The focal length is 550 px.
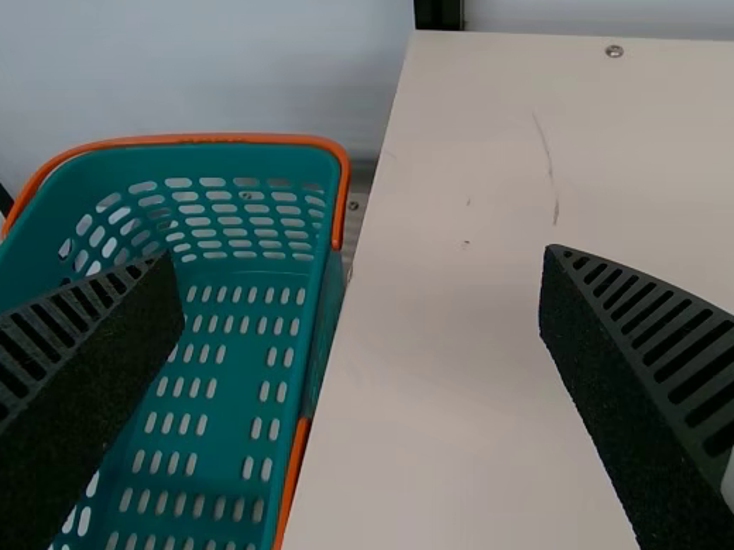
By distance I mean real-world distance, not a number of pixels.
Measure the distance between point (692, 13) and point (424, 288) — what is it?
370mm

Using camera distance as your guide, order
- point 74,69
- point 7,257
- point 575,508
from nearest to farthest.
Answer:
point 575,508 → point 7,257 → point 74,69

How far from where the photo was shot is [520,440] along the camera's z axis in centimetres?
31.4

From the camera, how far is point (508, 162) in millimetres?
411

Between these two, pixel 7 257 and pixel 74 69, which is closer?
pixel 7 257

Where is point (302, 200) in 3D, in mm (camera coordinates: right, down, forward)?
(-57, -66, 493)

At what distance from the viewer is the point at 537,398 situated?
32.4 centimetres

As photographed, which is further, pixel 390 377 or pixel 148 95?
pixel 148 95

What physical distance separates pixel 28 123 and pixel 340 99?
428mm

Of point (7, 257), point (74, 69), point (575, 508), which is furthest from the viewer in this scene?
point (74, 69)

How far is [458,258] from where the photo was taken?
37.8cm

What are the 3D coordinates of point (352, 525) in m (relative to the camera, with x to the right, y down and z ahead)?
(-0.008, 0.136, 0.303)

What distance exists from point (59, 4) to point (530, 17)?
0.47 m

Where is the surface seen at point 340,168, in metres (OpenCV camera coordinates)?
(-0.020, -0.084, 0.432)

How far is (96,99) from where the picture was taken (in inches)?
26.37

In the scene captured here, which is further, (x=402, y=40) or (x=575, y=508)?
(x=402, y=40)

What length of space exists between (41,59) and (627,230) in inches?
25.34

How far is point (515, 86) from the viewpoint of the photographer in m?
0.45

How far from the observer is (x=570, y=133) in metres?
0.42

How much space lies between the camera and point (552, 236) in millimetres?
377

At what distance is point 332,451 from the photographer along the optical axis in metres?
0.32

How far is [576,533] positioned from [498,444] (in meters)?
0.06

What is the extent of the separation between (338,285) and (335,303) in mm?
15
